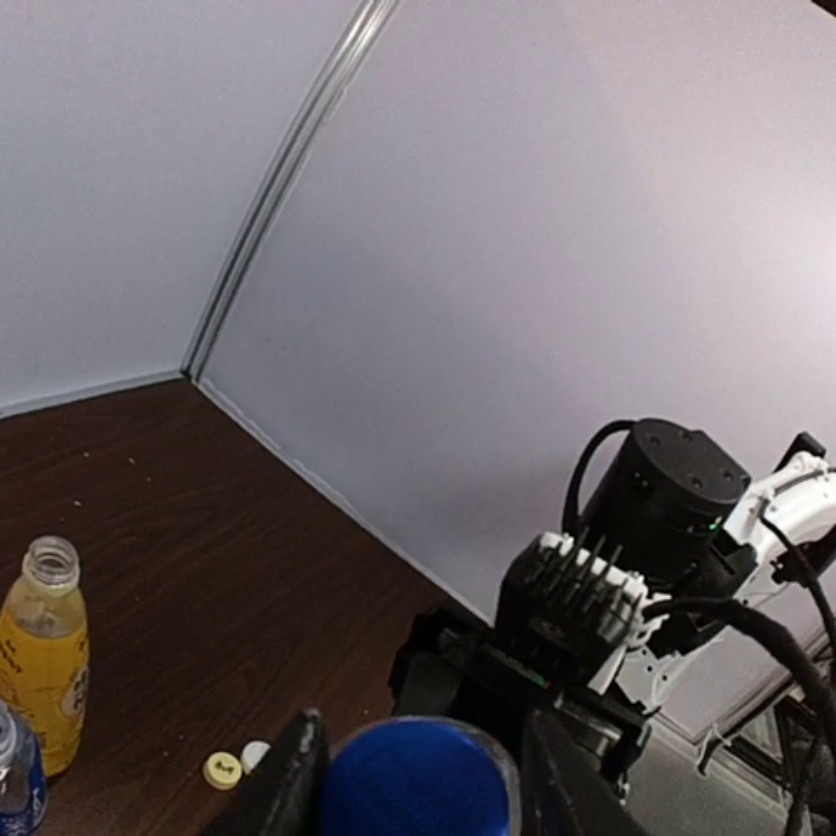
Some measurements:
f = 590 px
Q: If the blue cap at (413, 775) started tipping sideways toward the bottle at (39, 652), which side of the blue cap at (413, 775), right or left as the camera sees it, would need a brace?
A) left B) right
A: A
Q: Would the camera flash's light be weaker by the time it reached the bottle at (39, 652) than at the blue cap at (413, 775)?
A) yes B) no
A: A
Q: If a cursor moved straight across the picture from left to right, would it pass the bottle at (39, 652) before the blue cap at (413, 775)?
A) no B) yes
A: B
